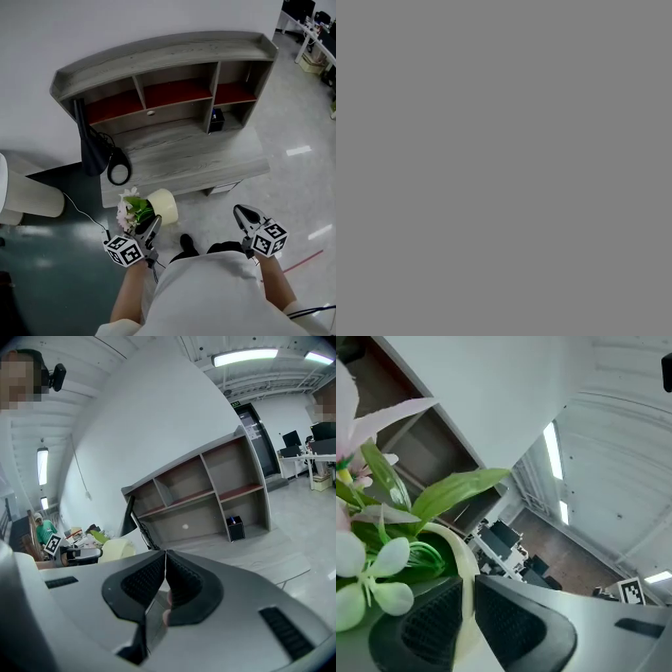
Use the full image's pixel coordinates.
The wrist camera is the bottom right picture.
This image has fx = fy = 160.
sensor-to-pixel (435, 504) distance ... 0.1 m
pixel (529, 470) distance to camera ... 4.0 m
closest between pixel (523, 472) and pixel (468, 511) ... Pixel (468, 511)
